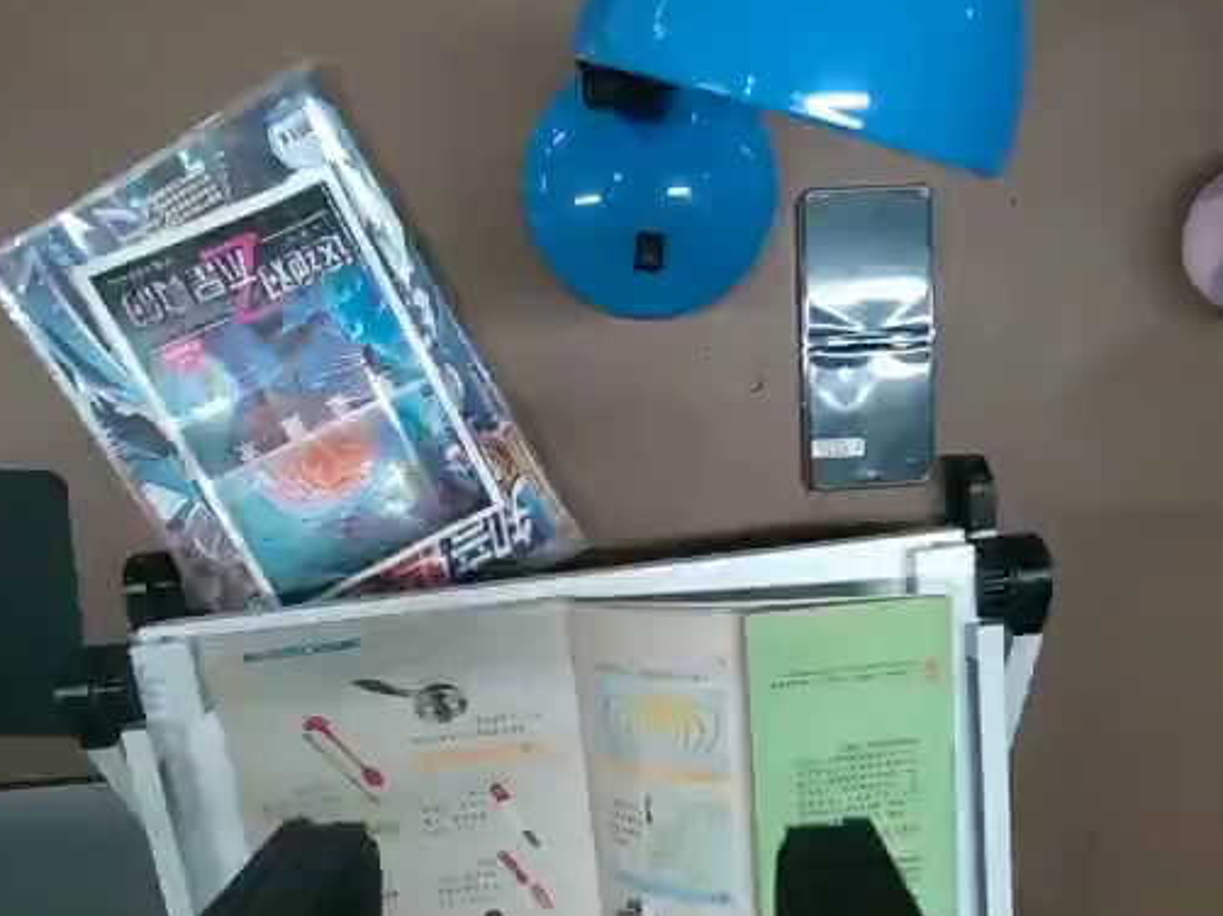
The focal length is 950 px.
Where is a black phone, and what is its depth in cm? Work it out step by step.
Pixel: (863, 330)
Opposite edges: (864, 186), (864, 490)
Apparent size = 490 − 186 = 304 px
Actual size ≈ 17.0 cm
Distance = focal length × actual size ÷ apparent size = 950 × 17.0 ÷ 304 = 53.1 cm
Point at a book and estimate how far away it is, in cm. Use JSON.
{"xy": [583, 807], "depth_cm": 45.4}
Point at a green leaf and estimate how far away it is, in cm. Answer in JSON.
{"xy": [863, 783], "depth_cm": 39.9}
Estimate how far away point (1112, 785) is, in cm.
59.7
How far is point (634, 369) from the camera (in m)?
0.54
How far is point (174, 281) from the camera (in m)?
0.49
